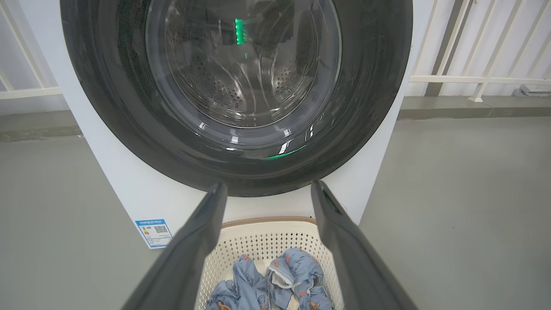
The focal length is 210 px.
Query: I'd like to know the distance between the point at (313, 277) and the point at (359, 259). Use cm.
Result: 45.5 centimetres
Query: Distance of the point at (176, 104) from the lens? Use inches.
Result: 14.3 inches
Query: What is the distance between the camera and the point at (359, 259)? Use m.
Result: 0.068 metres
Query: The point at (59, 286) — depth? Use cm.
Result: 47.4 centimetres
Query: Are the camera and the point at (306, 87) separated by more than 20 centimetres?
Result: Yes
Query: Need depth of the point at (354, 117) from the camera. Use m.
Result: 0.361 metres
